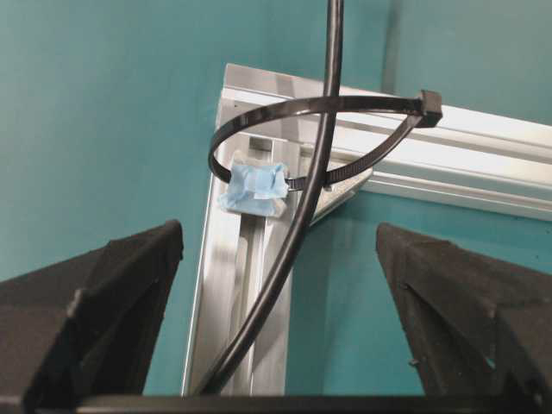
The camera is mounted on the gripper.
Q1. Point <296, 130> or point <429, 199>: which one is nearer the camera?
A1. Point <296, 130>.

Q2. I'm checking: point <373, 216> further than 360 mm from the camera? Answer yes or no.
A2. No.

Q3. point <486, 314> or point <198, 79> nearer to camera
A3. Point <486, 314>.

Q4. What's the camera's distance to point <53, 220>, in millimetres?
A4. 193 mm.

